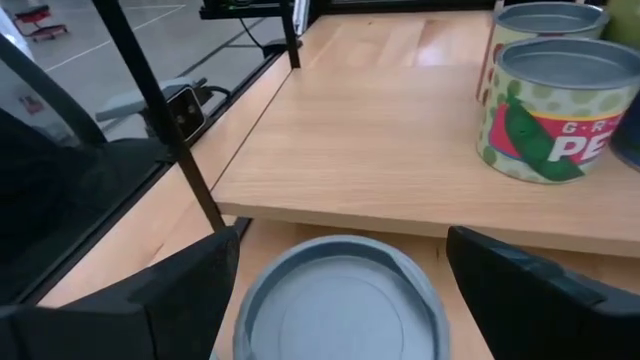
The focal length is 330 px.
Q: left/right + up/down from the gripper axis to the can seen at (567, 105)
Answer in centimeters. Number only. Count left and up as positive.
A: -10.8, 3.6
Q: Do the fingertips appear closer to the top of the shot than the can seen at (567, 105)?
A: no
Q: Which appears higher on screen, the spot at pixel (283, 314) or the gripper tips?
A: the gripper tips
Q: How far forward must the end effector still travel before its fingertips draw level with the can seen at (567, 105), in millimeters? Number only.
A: 60
